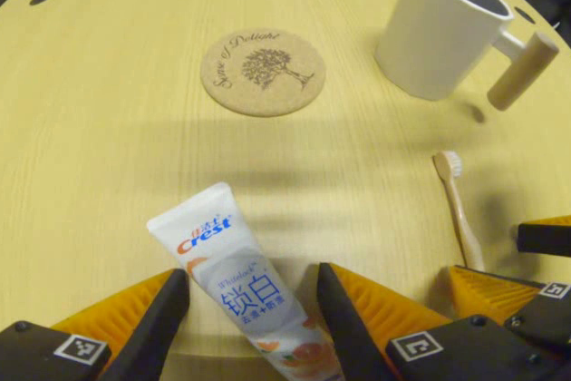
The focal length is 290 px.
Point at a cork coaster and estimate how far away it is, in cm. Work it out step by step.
Pixel: (264, 69)
Edge pixels: (201, 72), (324, 72)
Apparent span = 324 − 201 = 123 px
True span ≈ 9.2 cm
Distance from the camera = focal length × true span / apparent span = 290 × 9.2 / 123 = 21.7 cm
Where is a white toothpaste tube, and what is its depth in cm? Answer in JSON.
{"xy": [203, 241], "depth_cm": 13.9}
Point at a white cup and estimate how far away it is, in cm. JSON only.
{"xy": [450, 21], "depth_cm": 12.2}
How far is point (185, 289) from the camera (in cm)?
13.1
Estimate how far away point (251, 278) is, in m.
0.129
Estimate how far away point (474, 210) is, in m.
0.155
